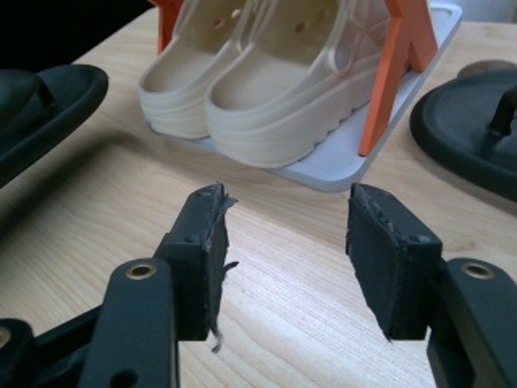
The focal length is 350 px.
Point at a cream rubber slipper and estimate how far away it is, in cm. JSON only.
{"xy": [296, 83], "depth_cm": 23.9}
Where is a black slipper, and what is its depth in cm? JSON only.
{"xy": [506, 125], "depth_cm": 22.3}
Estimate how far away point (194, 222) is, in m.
0.08
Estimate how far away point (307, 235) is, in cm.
23.8
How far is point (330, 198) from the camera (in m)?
0.25
